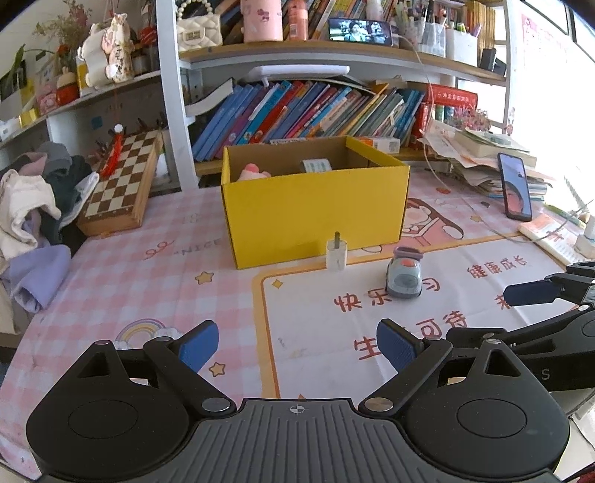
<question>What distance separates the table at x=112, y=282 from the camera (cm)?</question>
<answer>Approximately 33.8 centimetres</answer>
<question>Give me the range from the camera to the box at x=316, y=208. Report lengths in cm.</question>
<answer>Approximately 32.8 centimetres</answer>
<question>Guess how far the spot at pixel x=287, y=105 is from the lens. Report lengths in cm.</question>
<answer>Approximately 61.9 centimetres</answer>
